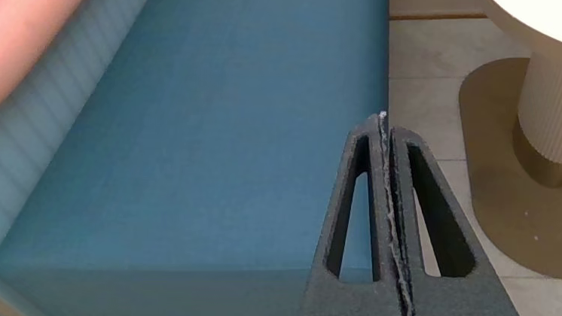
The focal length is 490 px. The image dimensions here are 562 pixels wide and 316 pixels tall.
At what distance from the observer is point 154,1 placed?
1.01m

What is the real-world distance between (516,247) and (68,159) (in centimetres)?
87.7

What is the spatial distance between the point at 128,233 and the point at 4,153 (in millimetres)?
190

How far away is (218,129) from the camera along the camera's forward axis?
70.0 centimetres

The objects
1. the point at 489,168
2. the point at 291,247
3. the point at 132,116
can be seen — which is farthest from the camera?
the point at 489,168

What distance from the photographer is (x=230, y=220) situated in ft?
1.92

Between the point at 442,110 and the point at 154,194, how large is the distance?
36.88 inches

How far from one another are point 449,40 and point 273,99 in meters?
1.02

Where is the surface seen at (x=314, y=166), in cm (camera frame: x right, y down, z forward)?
(4.2, 1.1, 61.5)

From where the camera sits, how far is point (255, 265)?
1.784 feet

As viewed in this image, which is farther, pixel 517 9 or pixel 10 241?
pixel 10 241

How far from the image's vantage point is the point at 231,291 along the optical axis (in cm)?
59.1

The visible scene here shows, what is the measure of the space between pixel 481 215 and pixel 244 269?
2.400ft

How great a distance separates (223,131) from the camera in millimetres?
695

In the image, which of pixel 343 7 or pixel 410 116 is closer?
pixel 343 7

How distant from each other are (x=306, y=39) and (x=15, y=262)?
51.3 cm

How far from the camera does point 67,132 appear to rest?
0.76m

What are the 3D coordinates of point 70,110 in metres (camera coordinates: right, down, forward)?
(-0.313, -0.071, 0.772)

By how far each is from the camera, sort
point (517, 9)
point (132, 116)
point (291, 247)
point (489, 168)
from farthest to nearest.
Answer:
point (489, 168), point (132, 116), point (291, 247), point (517, 9)

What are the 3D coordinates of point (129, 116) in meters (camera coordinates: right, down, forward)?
(-0.222, -0.061, 0.756)

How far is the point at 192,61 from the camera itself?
829mm

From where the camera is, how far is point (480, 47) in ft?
4.85

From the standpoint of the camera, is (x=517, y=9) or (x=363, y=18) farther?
(x=363, y=18)
